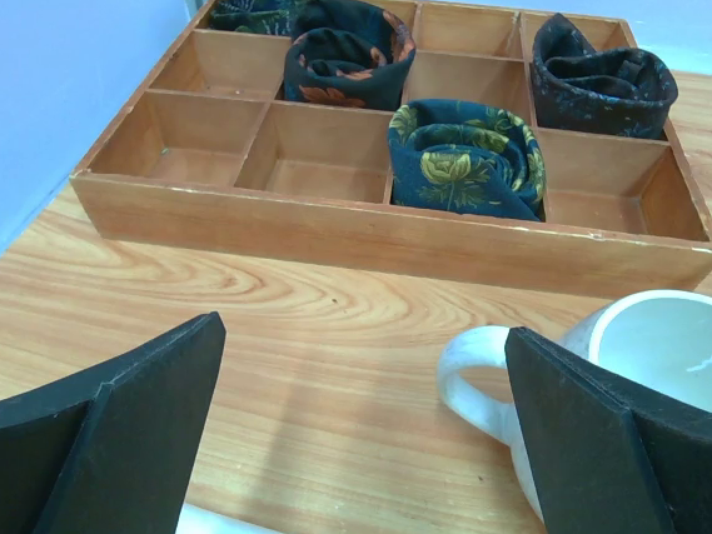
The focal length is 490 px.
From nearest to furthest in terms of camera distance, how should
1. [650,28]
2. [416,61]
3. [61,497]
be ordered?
[61,497] < [416,61] < [650,28]

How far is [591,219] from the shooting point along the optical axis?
313 mm

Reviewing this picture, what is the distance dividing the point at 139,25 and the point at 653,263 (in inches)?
18.07

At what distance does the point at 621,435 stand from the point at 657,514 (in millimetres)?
13

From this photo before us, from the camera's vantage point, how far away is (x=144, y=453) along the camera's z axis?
10.0cm

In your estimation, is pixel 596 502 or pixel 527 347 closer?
pixel 596 502

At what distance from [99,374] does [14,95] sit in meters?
0.33

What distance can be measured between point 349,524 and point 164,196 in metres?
0.19

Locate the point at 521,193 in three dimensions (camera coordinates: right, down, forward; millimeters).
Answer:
(85, -38, 250)

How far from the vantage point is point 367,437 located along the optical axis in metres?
0.23

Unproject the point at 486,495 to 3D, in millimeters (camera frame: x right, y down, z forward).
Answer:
(56, 99, 208)

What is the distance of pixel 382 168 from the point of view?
33.7 cm

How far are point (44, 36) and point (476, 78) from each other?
31.4cm

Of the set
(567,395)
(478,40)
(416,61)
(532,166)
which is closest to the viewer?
(567,395)

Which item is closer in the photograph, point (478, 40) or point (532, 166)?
point (532, 166)

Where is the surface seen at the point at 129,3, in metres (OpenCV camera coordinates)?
(-0.198, -0.231, 0.429)

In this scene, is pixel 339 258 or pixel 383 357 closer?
pixel 383 357

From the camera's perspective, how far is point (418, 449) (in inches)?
8.71

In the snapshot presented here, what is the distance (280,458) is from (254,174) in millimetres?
164

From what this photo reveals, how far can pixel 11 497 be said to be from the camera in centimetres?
6.4

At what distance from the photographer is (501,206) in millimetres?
249

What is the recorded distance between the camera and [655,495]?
72 mm

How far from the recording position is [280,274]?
0.29 m
